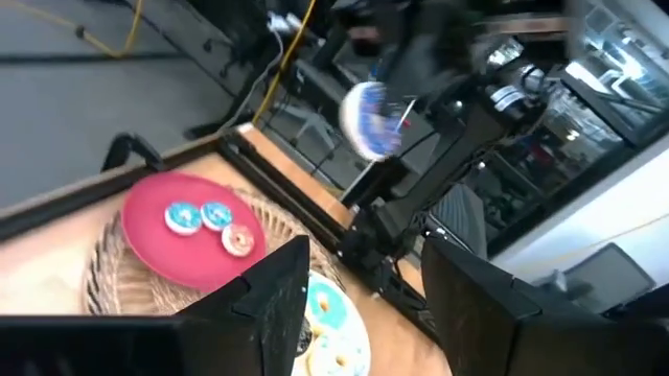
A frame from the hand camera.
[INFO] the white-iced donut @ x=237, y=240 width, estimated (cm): 4.6
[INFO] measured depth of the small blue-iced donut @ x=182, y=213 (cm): 46.2
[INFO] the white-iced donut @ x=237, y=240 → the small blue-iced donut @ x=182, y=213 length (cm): 8.6
